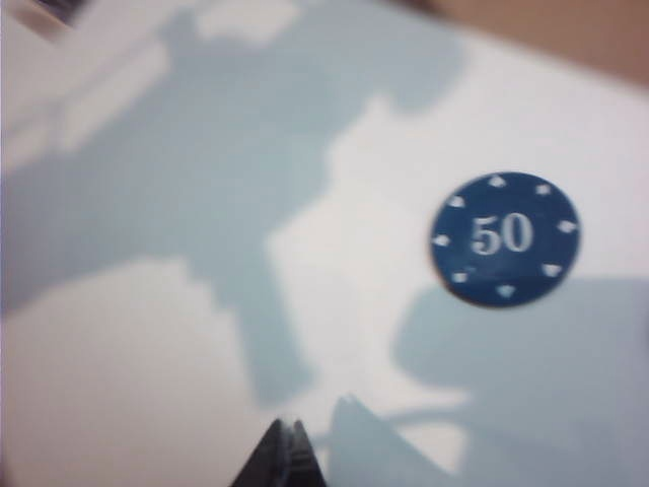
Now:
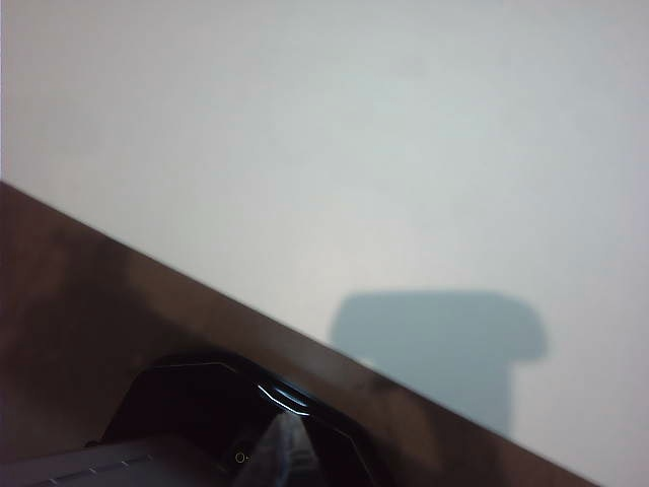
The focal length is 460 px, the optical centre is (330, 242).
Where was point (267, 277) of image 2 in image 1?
out of view
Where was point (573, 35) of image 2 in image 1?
out of view
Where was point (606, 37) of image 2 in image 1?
out of view
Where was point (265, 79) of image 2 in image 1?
out of view
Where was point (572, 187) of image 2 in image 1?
out of view
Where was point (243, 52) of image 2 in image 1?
out of view
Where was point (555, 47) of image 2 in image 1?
out of view
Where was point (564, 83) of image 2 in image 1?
out of view
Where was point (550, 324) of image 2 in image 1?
out of view
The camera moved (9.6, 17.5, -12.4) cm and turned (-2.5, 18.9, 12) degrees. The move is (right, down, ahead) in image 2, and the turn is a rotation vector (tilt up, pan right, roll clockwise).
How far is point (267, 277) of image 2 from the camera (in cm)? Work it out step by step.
Match in image 1: out of view, so can't triangulate
Depth by eye ≈ 21.0 cm
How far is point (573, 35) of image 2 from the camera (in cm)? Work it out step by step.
Match in image 1: out of view, so can't triangulate
Depth by eye ≈ 21.2 cm
